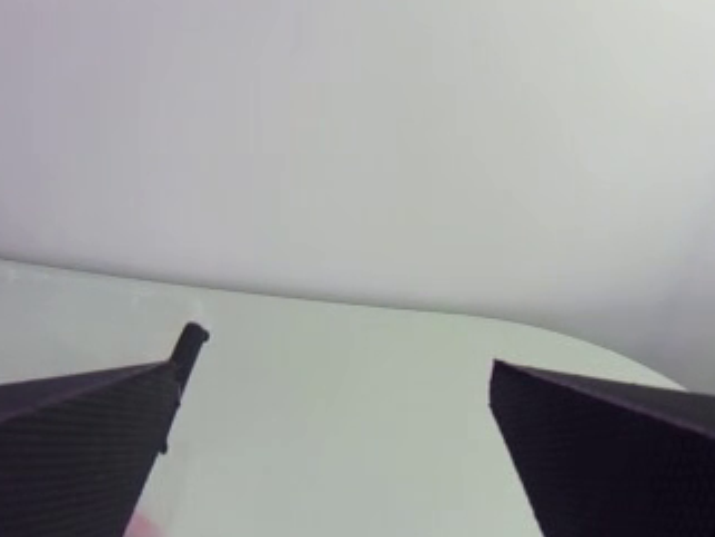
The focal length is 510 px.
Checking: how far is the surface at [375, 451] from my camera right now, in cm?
approx. 50.8 cm
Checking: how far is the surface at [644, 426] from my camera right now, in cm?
approx. 5.6 cm
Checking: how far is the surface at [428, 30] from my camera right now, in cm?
approx. 50.7 cm
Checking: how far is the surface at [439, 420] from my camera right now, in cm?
approx. 55.2 cm
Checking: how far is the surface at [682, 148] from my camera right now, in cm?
approx. 56.8 cm
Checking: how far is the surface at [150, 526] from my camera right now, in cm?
approx. 39.7 cm
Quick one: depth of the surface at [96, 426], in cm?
approx. 6.9 cm
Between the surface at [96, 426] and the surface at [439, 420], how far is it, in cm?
approx. 52.2 cm
